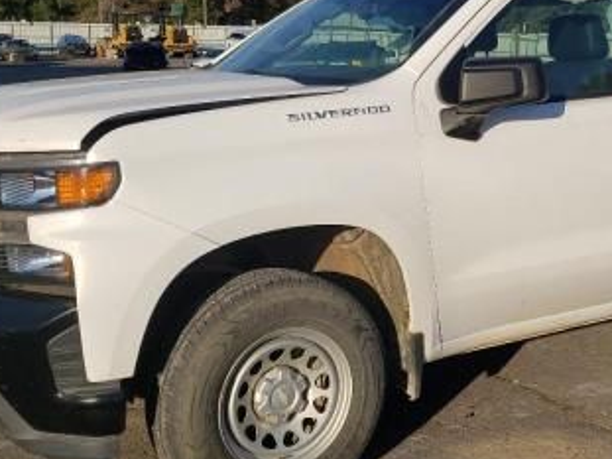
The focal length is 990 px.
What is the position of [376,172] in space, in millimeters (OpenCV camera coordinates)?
(259, -208, 3595)

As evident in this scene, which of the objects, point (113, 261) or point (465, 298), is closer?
point (113, 261)

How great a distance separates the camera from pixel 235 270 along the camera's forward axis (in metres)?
3.76

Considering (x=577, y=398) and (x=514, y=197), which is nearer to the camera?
(x=514, y=197)

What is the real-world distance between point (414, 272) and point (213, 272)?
747 millimetres

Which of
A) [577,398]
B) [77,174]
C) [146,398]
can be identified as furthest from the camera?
[577,398]

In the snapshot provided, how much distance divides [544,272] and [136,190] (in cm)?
177

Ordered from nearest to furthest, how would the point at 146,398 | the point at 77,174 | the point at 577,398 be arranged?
the point at 77,174, the point at 146,398, the point at 577,398

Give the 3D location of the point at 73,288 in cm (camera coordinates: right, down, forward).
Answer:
(-72, 19, 321)

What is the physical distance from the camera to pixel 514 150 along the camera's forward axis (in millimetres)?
3897

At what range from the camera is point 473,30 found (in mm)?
3916

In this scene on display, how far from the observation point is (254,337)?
3.47m

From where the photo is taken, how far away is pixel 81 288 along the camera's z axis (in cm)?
317

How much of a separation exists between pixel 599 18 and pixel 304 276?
1940 mm

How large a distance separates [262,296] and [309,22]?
174cm

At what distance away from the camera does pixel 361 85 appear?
3684mm

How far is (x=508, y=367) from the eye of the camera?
16.8 ft

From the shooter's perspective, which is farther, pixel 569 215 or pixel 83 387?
pixel 569 215

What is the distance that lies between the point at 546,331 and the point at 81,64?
55687 mm

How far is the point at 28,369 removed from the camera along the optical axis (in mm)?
3253

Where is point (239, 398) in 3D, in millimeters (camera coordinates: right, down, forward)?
(-234, 601, 3562)

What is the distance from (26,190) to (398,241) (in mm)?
1302

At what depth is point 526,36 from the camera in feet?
14.0
